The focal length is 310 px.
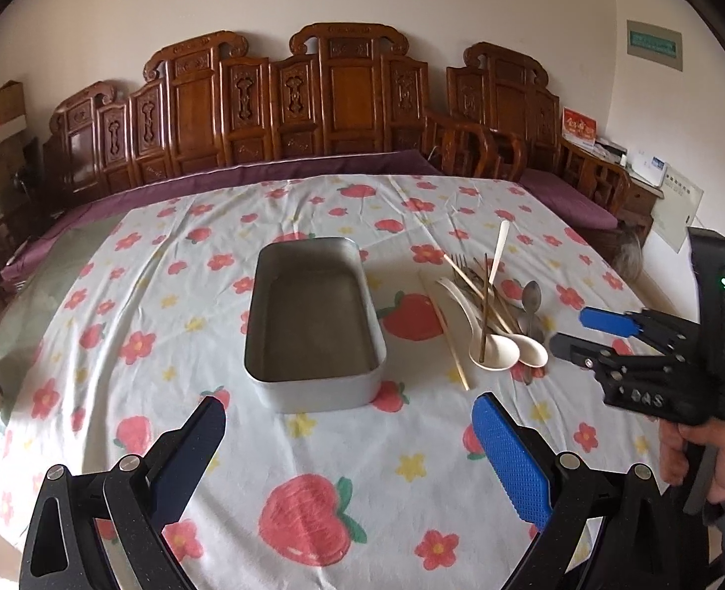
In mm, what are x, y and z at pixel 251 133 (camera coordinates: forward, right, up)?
(1134, -469, 709)

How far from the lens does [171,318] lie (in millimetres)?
343

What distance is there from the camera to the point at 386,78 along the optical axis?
110.2 centimetres

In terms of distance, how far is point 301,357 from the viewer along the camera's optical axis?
0.310 metres

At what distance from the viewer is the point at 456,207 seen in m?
0.602

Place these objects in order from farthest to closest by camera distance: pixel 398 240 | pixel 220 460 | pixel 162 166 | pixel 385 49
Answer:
1. pixel 162 166
2. pixel 385 49
3. pixel 398 240
4. pixel 220 460

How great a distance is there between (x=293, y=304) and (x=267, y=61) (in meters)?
1.245

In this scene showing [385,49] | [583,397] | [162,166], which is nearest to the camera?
[583,397]

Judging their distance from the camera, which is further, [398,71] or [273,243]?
[398,71]

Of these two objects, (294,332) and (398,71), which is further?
(398,71)

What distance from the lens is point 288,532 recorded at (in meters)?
0.178

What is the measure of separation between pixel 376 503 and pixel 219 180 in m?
1.172

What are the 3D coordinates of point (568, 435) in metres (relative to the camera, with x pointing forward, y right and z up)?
(0.239, 0.215, -0.141)

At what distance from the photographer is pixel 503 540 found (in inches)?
6.67

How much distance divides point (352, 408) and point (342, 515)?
0.100m

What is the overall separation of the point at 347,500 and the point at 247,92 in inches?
56.24

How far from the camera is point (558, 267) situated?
46.5cm

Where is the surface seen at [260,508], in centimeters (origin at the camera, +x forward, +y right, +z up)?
(19.1, -8.0, -16.9)

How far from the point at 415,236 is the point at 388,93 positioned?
1.019 meters

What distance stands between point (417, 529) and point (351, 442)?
9.6 cm

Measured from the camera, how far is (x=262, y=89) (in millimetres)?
1057

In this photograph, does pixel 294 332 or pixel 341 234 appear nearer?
pixel 294 332

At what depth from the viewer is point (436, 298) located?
386 millimetres
